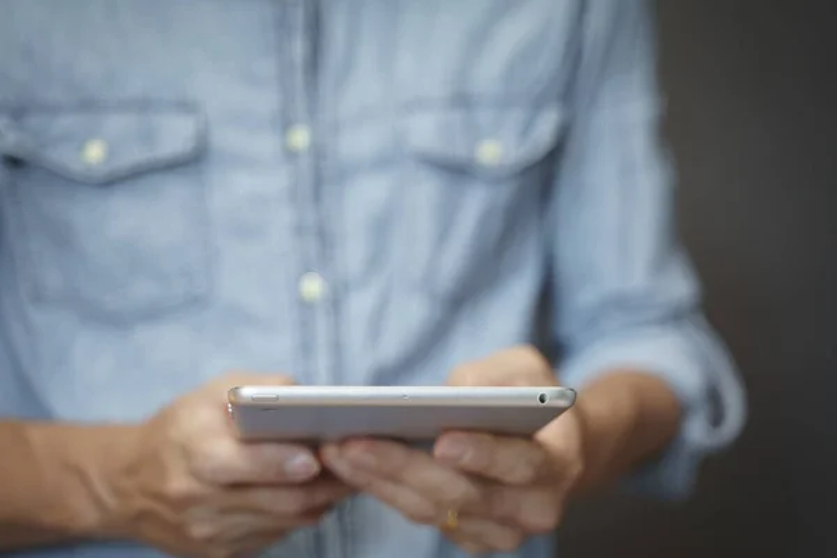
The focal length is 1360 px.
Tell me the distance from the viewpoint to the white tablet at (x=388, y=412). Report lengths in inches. about 22.5 in
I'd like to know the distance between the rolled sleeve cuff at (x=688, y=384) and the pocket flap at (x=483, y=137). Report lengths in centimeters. about 18.7 cm
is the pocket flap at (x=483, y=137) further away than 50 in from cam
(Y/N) N
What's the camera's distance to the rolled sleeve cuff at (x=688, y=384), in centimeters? about 79.0 cm
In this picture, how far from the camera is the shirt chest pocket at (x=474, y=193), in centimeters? about 78.3 cm
